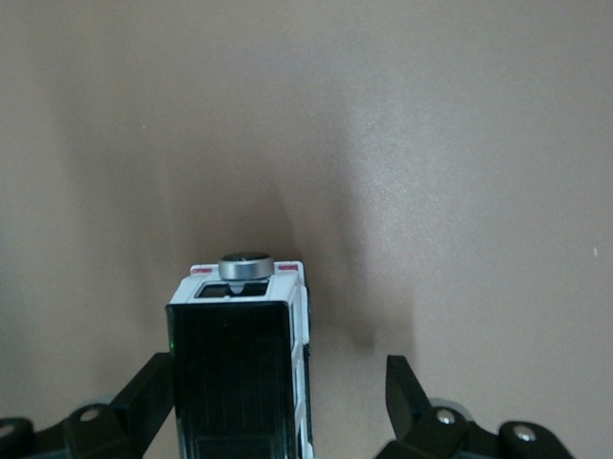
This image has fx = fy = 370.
The white jeep toy at (245,359) — depth? [centimeters] Reply in plain English. Answer: The distance from the camera to the white jeep toy at (245,359) is 12.7cm.
Looking at this photo, what's the depth of the spot at pixel (256,432)? [centimeters] Reply in plain English. Answer: The spot at pixel (256,432) has a depth from the camera of 12.9cm.
Which one is more in the foreground, the spot at pixel (457,380) or the spot at pixel (192,316)? Reply in plain English. Answer: Out of the spot at pixel (457,380) and the spot at pixel (192,316), closest to the camera is the spot at pixel (192,316).
Tell me how far into the scene the spot at pixel (174,329) sits, measured from the camera. [centimeters] Reply in plain English. Answer: The camera sees the spot at pixel (174,329) at a depth of 12.7cm.
Depth estimate for the spot at pixel (74,294), please. [centimeters] Reply in plain English. Answer: The estimated depth of the spot at pixel (74,294) from the camera is 17.7cm.
what is distance of the spot at pixel (210,205) to the camera
[centimeters] Reply in plain English. Answer: The distance between the lens and the spot at pixel (210,205) is 17.2cm.
Depth estimate for the spot at pixel (298,258), please. [centimeters] Reply in plain English. Answer: Judging by eye, the spot at pixel (298,258) is 17.4cm from the camera.
